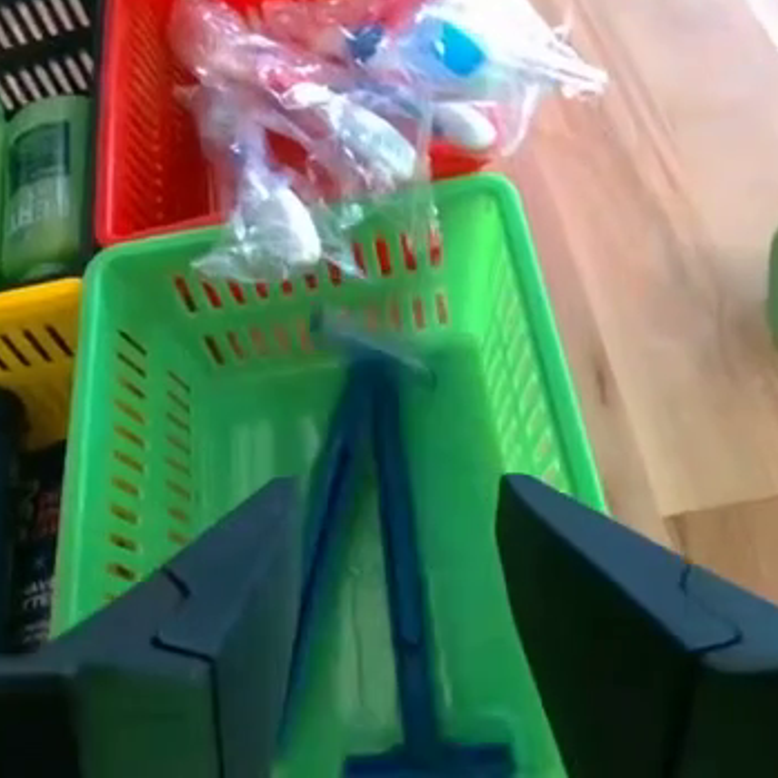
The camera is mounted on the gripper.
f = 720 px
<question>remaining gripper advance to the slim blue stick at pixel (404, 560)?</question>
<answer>Approx. 6.2 centimetres.</answer>
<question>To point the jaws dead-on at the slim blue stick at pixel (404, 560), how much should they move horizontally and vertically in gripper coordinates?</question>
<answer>Right 0.5 centimetres, down 5.5 centimetres.</answer>
